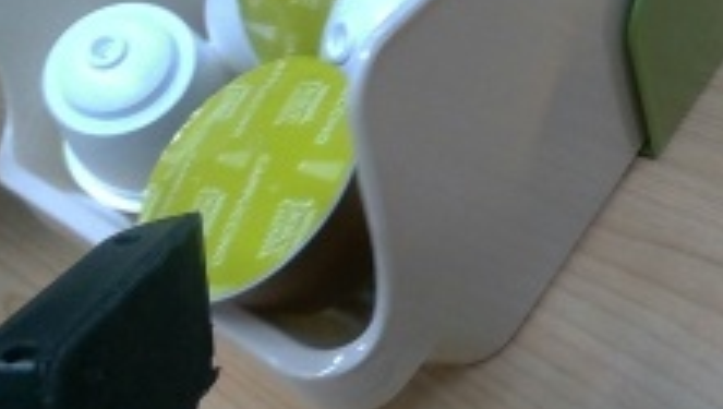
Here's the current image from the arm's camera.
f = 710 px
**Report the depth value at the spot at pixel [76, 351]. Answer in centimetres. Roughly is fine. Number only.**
6

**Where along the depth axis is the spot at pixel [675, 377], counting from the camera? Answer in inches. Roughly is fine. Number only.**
7

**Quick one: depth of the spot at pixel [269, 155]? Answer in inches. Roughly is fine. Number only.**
5

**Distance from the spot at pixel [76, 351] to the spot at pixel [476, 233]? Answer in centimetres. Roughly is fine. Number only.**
9

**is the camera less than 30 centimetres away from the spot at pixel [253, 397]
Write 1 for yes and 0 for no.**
1

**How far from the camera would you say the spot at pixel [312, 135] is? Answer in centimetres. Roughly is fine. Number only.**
13

